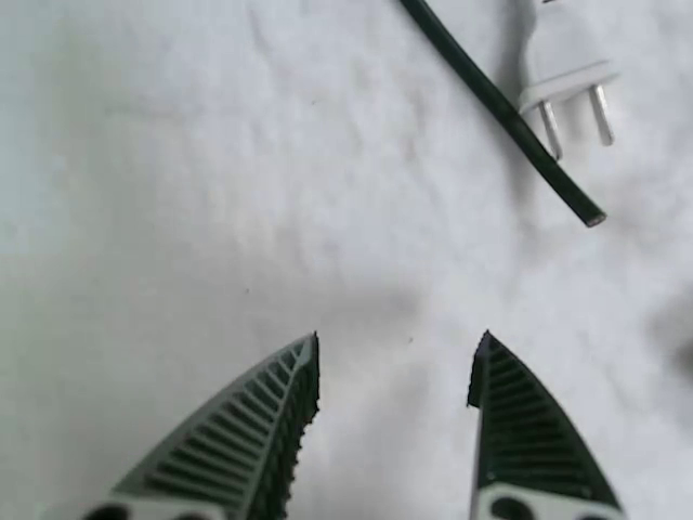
**Question:** What depth would a depth sensor at the camera report for the loose two-prong plug located at (563, 65)? Tell me briefly.
**Answer:** Maybe 4.7in.

**Question:** What is the depth value of the surface at (49, 41)? Tell me briefly.
**Answer:** Roughly 6.0in from the viewpoint.

**Question:** Depth of the surface at (587, 104) from the viewer? Answer in a sentence.
**Answer:** The camera is 5.0in from the surface at (587, 104).

**Question:** For the log: distance between the surface at (89, 257) and the loose two-prong plug located at (563, 65)? Tell me briefly.
**Answer:** Straight line: 5.9in.

**Question:** the depth at the surface at (408, 320)? Tell me briefly.
**Answer:** 5.7in or so.

**Question:** What distance is the surface at (340, 211) from the camera at? Tell me briefly.
**Answer:** 5.6in or so.

**Question:** Which one is closer to the lens, the surface at (493, 252) or the surface at (246, 450), in this image? Answer in a sentence.
**Answer:** The nearer one is the surface at (246, 450).

